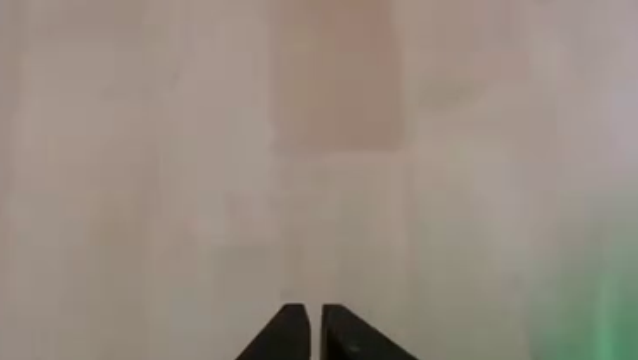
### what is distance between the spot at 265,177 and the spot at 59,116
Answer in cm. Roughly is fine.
8 centimetres.

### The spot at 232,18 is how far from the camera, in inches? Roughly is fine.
9 inches.

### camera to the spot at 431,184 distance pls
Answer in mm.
208 millimetres.

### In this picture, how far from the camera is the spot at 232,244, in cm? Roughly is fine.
19 centimetres.

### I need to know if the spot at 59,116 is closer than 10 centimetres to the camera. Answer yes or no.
No.

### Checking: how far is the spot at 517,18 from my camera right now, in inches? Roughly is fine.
9 inches.

